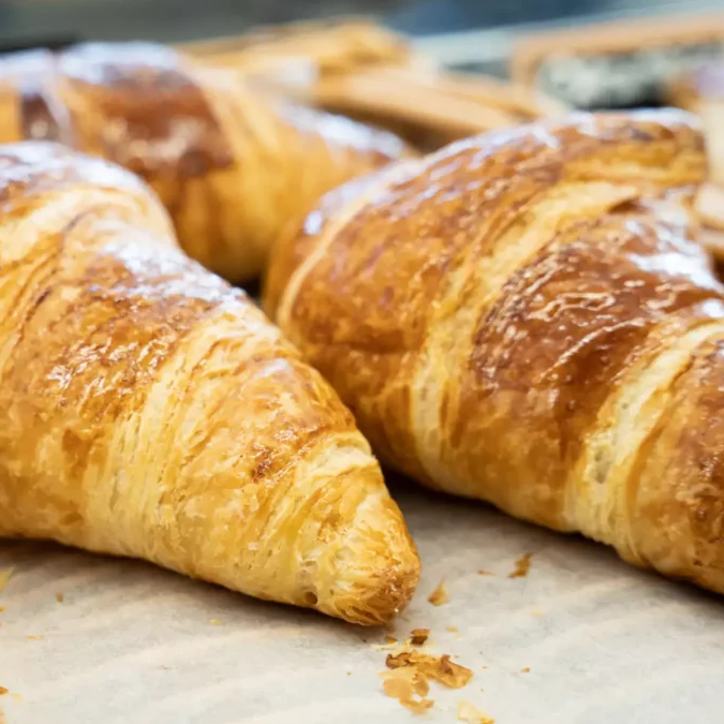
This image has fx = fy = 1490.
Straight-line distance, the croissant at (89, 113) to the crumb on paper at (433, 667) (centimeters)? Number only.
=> 16.0
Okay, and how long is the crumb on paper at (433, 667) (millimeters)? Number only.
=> 14
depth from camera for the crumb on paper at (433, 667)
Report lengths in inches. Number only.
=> 9.8
